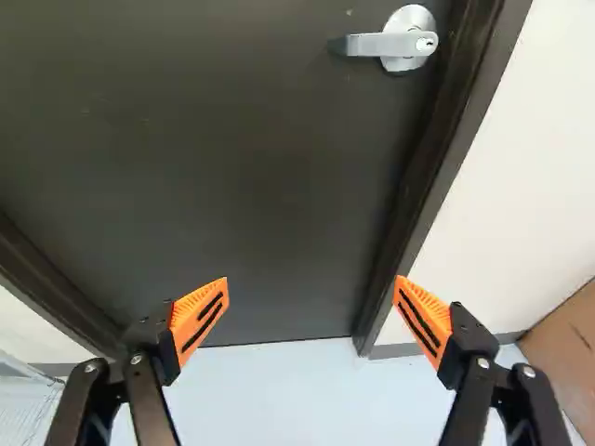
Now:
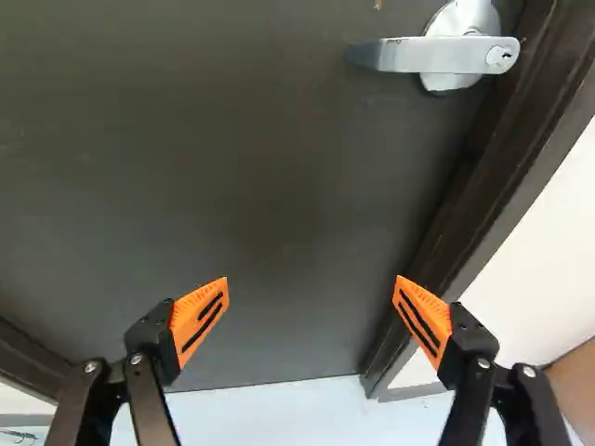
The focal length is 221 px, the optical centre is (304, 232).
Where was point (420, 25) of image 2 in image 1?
[379, 25]
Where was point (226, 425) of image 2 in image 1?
[232, 376]
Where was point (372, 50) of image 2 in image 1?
[343, 42]
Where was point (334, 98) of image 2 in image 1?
[321, 77]
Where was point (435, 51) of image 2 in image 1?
[382, 41]
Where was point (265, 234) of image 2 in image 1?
[270, 188]
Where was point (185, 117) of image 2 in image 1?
[215, 90]
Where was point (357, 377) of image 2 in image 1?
[349, 338]
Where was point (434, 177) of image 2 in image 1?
[400, 142]
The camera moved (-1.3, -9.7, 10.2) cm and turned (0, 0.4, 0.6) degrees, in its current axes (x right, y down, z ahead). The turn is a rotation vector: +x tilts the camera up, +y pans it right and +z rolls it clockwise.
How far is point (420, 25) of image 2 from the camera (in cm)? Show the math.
Same point in image 1: (379, 25)
Lens distortion: too large to triangulate
Depth ≈ 21.7 cm
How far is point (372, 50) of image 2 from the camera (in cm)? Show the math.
Same point in image 1: (343, 42)
Lens distortion: small
Without the rotation = (343, 42) rotated by (0, -0.4, -0.6) degrees = (339, 42)
Shift in x = 339 - 372 = -33 px
Pixels from centre = 339 - 304 = 35 px
Depth = (focal length × move right - pixels from centre × move ahead) / shift = (221 × (-1.3) - 35 × 10.2) / (-33) = (-287.3 - 357) / (-33) = -644.3 / (-33) = 19.5 cm
